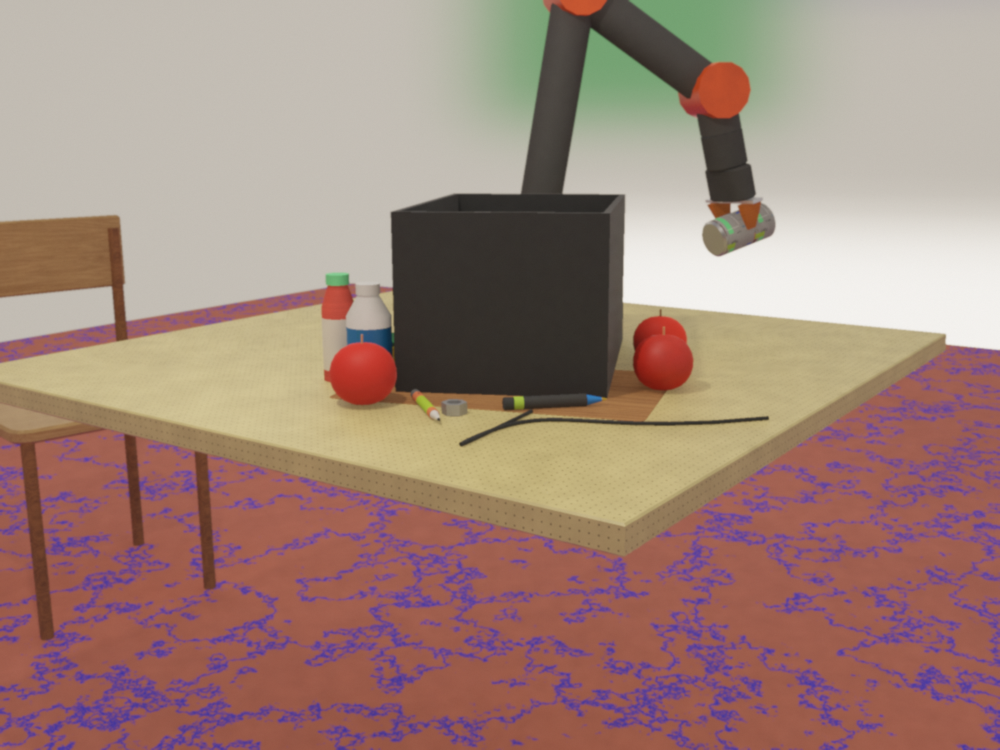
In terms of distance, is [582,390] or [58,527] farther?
[58,527]

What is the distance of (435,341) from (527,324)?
0.114 m

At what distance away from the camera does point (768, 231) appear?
1.943m

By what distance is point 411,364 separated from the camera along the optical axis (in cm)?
133.4

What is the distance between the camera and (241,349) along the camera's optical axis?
1.613 m

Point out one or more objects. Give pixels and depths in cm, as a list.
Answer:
- marker (549, 402): 125.4 cm

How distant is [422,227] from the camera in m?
1.295

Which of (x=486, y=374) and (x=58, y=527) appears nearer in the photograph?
(x=486, y=374)

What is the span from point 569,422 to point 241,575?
5.454ft

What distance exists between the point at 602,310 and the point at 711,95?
0.709m

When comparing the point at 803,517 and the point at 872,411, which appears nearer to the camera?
the point at 803,517

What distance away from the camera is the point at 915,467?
345.0cm

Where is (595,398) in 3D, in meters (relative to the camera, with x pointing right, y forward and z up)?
(0.111, 1.267, -0.028)

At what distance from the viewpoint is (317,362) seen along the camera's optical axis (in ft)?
4.996

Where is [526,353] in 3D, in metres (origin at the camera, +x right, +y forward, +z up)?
(0.031, 1.309, 0.025)

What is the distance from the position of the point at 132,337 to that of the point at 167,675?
150.74 inches

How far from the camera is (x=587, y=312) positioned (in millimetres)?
1286

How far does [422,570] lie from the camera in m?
2.668
